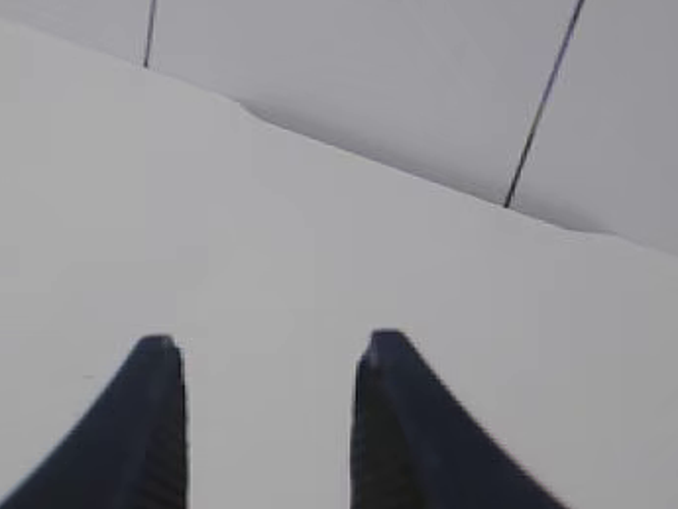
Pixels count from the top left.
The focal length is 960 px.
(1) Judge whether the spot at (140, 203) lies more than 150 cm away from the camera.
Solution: No
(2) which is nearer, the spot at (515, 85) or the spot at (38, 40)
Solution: spot at (515, 85)
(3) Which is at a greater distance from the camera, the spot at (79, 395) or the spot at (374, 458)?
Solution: spot at (79, 395)
